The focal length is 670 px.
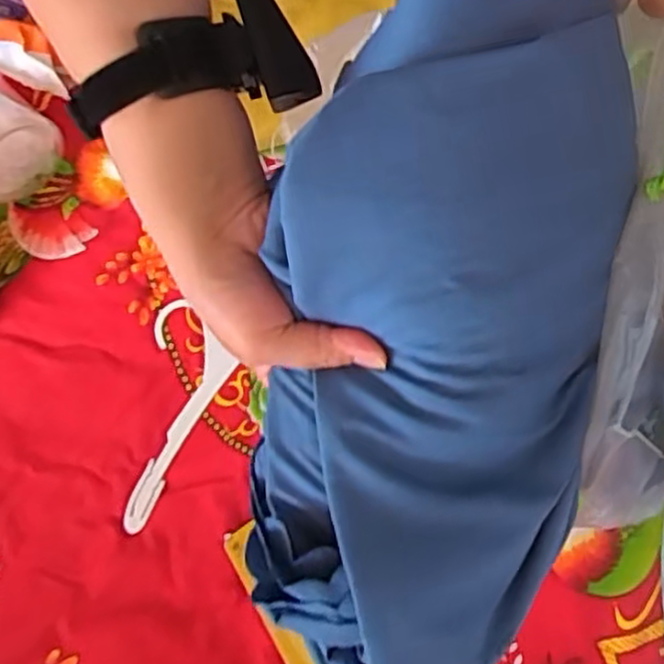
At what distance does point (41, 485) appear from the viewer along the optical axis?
0.65 meters

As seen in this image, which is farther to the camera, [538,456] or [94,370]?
[94,370]

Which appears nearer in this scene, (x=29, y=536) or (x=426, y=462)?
(x=426, y=462)

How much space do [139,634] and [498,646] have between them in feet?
1.05

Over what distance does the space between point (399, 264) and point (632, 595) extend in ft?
1.21

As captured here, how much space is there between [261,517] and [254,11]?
253mm

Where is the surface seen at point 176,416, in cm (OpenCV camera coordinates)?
(-11.8, 6.0, 63.1)

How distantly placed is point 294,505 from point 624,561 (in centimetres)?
30.2

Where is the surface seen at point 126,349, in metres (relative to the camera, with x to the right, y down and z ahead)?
(-0.164, 0.005, 0.644)

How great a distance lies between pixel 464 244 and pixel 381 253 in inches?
1.52

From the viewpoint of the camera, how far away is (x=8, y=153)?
62.7 cm

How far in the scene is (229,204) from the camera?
337 millimetres

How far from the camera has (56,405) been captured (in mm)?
658

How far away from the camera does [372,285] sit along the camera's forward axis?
1.036ft

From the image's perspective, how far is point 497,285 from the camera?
0.32 m

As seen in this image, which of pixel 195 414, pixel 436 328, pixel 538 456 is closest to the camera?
pixel 436 328

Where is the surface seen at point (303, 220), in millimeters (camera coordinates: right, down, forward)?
(-11, -50, 297)

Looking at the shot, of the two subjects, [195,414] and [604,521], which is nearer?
[604,521]

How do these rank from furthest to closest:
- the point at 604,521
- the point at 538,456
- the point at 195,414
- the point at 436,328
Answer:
the point at 195,414
the point at 604,521
the point at 538,456
the point at 436,328

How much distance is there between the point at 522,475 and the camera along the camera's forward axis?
14.50 inches

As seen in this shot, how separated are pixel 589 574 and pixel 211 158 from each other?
0.42 meters

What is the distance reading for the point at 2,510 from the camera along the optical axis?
2.173 ft

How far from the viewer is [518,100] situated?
0.29 m
